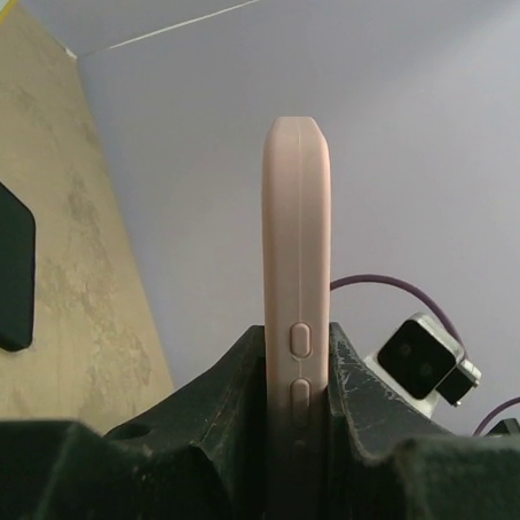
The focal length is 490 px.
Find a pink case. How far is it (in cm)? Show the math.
Pixel: (296, 181)
Opposite edges: (265, 318), (328, 318)
Apparent size = 328 - 265 = 63 px
Physical size: about 1.2 cm
Depth = focal length * physical size / apparent size = 490 * 1.2 / 63 = 9.3 cm
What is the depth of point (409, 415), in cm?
7.7
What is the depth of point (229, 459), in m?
0.071
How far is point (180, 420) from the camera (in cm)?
7.6
